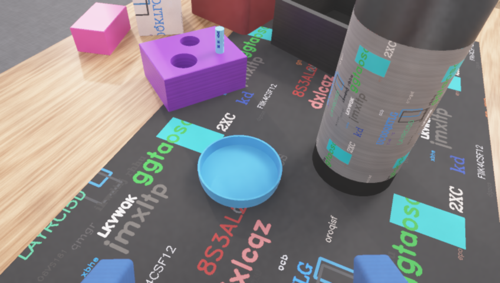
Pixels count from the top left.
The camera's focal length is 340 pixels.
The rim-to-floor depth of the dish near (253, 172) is 8 mm.
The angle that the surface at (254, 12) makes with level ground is 90 deg.
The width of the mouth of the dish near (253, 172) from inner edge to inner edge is 53 mm.
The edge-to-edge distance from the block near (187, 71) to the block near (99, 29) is 48 mm.
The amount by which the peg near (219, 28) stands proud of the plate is 20 mm.
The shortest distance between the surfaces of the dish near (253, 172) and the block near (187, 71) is 54 mm.
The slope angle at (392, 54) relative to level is 90 deg.
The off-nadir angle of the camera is 44 deg.
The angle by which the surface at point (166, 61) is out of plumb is 90 deg.
